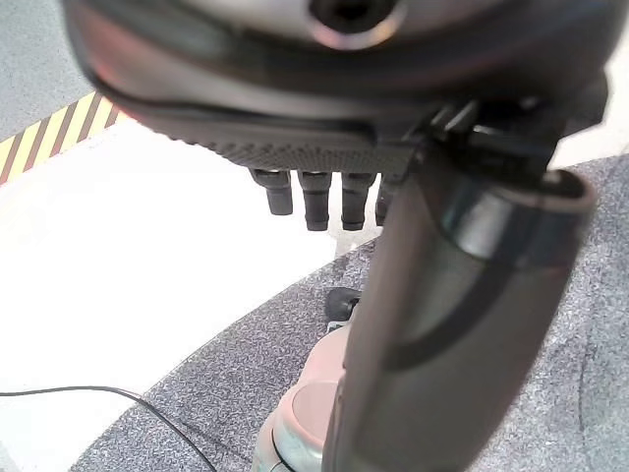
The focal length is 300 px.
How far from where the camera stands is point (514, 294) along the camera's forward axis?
0.065 metres

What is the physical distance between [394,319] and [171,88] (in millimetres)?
76

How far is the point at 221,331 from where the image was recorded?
527 mm

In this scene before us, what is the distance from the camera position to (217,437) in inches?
20.20

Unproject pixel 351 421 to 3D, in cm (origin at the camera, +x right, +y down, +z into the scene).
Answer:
(1.0, 7.7, 13.1)

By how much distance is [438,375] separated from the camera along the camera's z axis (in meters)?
0.102

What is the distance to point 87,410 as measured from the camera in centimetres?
52.7

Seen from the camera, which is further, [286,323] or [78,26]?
[286,323]

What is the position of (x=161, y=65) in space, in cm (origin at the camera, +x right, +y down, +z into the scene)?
(-3.6, -3.9, 6.5)

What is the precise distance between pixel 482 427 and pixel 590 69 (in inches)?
4.54

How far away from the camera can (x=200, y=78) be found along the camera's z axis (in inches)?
2.32

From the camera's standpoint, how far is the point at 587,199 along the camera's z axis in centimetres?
6.0

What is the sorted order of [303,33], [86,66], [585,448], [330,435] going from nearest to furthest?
[303,33], [86,66], [330,435], [585,448]

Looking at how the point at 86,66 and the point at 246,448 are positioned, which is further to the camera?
the point at 246,448

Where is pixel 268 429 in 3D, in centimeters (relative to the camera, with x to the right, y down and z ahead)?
(-4.4, 13.7, 22.2)

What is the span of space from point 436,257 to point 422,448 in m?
0.096

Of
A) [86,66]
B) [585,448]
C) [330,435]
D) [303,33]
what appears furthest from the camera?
[585,448]

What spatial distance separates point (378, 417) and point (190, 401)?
1.701 ft

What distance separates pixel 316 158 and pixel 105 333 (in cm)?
63.2

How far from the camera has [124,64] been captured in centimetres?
6.6

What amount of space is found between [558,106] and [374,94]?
1.71 inches

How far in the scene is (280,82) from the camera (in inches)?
2.25

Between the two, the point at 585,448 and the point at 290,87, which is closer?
the point at 290,87
